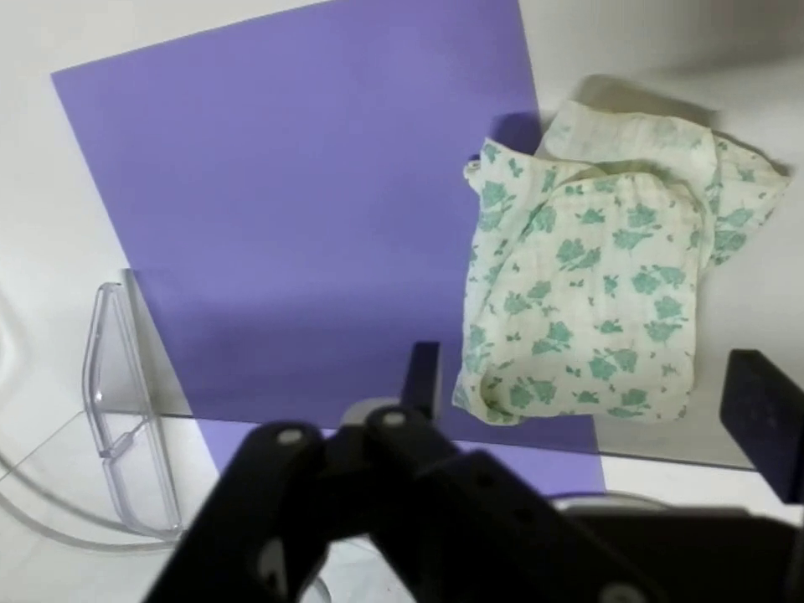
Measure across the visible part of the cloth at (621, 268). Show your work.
Real size: about 16.9 cm
Opposite edges: (615, 416), (629, 111)
Apparent size = sqrt((629 - 615)^2 + (416 - 111)^2) = 305 px
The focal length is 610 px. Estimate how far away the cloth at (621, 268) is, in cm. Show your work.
Distance = focal length * real size / apparent size = 610 * 16.9 / 305 = 33.8 cm
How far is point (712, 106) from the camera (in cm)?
31.7
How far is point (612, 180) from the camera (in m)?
0.307
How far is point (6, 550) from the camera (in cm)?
46.9
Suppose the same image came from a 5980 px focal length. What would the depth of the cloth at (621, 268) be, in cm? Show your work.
Distance = focal length * real size / apparent size = 5980 * 16.9 / 305 = 331.4 cm
